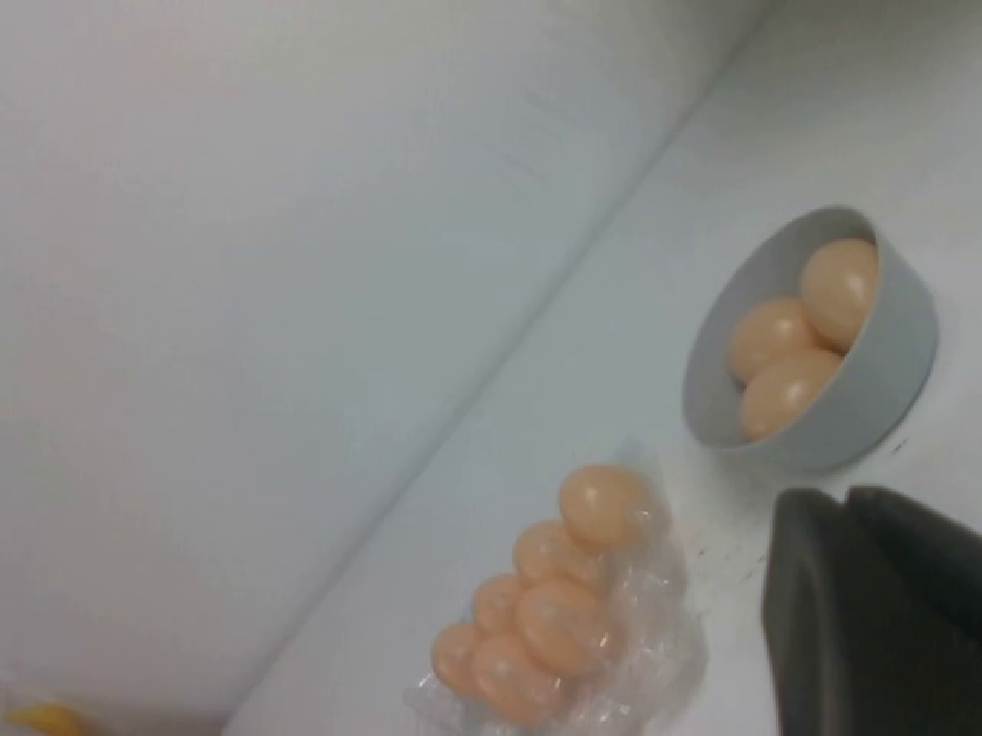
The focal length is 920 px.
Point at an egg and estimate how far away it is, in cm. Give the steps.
Location: (840, 275)
Edges: (818, 331), (860, 239)
Span in the image = √((860 - 818)² + (331 - 239)²) = 101 px
Physical span ≈ 4.1 cm
Depth = focal length × physical span / span in the image = 920 × 4.1 / 101 = 37.3 cm
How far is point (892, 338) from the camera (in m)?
0.364
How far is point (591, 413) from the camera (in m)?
0.662
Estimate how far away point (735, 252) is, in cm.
57.6
